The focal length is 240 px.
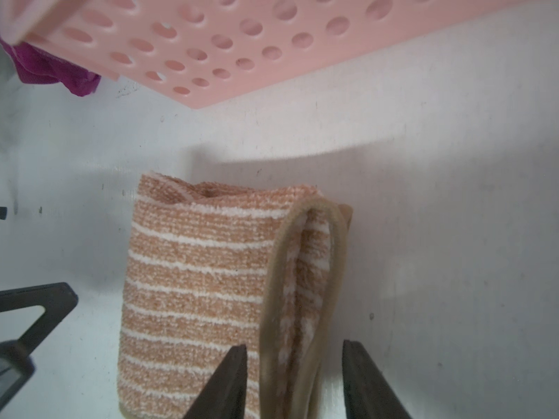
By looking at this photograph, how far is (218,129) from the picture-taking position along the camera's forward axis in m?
0.144

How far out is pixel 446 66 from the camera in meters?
0.096

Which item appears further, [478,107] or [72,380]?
[72,380]

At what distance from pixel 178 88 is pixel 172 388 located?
0.473 ft

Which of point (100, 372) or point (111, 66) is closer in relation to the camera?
point (111, 66)

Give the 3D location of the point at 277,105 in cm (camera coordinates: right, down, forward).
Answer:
(-0.2, -5.2, 12.8)

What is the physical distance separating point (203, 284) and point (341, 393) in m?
0.077

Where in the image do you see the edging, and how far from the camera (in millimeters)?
[270, 307], 85 millimeters

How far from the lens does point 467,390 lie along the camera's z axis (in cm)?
8.9

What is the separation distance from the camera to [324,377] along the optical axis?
0.360ft

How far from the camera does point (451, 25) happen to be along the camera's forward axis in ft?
0.313

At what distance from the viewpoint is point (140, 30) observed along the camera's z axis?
0.087 metres

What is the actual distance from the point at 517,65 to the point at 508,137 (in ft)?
0.077

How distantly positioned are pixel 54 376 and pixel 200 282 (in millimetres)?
265

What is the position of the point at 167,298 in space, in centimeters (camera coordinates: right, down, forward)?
(-5.5, 4.1, 11.0)

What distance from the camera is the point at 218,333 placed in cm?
10.3

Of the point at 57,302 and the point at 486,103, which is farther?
the point at 57,302

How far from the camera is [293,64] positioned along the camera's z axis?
11.2cm
